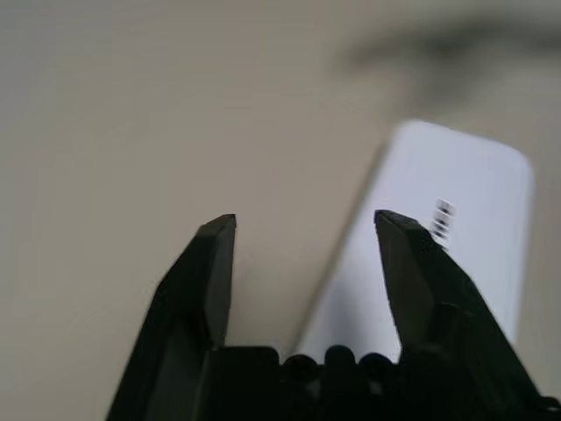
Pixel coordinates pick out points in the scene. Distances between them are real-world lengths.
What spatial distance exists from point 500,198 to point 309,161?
0.429 ft

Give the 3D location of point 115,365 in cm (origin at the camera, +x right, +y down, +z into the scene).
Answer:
(-8.4, 7.7, 17.4)

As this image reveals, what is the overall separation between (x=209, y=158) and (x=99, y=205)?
0.268 feet

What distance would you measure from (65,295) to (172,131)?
14.0cm

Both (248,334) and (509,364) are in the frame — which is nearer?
(509,364)

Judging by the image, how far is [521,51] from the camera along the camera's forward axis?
0.34 metres

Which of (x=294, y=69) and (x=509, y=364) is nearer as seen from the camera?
(x=509, y=364)

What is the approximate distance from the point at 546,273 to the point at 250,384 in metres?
0.22

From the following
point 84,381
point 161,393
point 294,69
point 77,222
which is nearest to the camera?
point 161,393

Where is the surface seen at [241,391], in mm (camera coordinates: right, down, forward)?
(-7, 31, 60)

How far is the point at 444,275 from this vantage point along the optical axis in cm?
8.6

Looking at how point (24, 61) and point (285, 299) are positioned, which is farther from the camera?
point (24, 61)

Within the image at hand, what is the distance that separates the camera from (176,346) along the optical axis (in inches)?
2.80

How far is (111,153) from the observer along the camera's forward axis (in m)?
0.26

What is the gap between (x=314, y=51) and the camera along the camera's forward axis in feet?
1.10

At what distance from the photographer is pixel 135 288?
0.648 ft

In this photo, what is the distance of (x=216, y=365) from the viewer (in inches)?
2.52

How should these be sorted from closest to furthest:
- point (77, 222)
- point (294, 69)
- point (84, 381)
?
point (84, 381), point (77, 222), point (294, 69)

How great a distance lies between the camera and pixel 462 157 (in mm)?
244

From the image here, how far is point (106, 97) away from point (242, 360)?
301mm

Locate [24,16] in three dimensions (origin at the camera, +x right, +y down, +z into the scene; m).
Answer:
(-0.282, -0.217, 0.379)

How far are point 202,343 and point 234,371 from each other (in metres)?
0.02

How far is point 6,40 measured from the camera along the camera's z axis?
0.35 m
